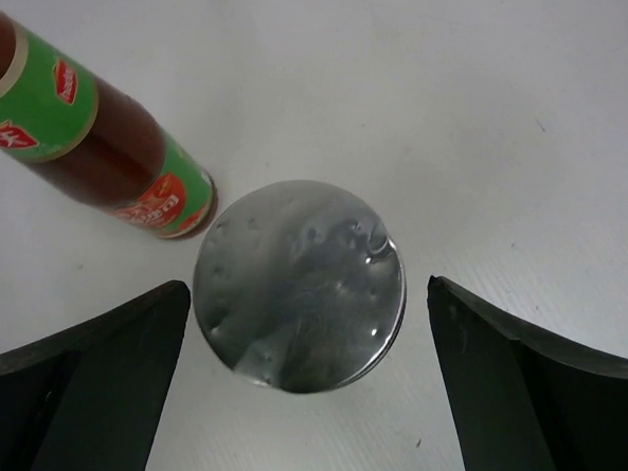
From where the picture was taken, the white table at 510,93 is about 271 mm away.
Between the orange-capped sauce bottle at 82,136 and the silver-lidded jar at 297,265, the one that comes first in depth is the silver-lidded jar.
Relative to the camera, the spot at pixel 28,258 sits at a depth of 278 mm.
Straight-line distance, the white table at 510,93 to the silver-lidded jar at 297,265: 232 mm.
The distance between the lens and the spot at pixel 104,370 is 93 mm.
